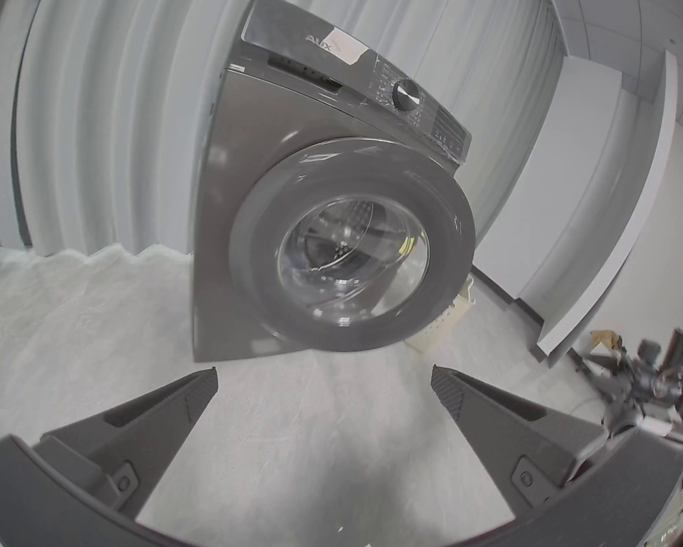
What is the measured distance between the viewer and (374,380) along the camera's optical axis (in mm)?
814

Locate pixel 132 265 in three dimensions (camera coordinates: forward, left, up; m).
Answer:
(0.703, 0.841, 0.019)

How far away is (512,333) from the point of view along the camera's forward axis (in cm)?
166.3

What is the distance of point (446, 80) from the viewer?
2.978ft

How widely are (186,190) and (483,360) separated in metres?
1.699

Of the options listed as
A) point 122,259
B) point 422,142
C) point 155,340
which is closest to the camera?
point 422,142

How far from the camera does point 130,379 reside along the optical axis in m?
0.431

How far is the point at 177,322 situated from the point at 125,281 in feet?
0.940

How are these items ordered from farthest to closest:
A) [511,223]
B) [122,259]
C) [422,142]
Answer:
[511,223]
[122,259]
[422,142]

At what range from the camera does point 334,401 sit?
0.681 m

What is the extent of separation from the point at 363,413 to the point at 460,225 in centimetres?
63.5

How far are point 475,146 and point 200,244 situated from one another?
178.2cm

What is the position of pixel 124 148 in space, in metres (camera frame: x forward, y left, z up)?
(0.483, 0.709, 0.403)

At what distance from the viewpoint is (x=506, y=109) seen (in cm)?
128.6

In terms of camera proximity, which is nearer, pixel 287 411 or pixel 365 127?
pixel 365 127

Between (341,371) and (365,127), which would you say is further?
(341,371)

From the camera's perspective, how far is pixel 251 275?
0.401 metres

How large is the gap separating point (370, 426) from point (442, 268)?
1.801 feet

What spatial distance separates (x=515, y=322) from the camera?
190.0 centimetres

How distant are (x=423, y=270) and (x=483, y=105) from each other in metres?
1.504

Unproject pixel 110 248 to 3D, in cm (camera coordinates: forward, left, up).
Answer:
(67.4, 97.1, 8.8)

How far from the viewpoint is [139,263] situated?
2.375 feet

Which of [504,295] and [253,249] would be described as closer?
[253,249]
